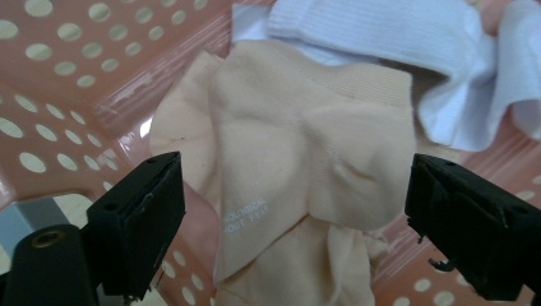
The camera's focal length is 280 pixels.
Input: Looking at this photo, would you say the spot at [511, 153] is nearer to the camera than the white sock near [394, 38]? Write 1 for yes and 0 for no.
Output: 0
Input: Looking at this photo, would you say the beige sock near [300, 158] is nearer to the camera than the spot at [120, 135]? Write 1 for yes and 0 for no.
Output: 1
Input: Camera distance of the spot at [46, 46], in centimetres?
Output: 11.6 centimetres
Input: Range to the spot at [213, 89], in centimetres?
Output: 12.8 centimetres
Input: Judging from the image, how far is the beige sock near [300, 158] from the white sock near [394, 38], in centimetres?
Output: 7.5 centimetres
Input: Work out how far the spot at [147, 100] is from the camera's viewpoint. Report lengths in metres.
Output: 0.168 metres
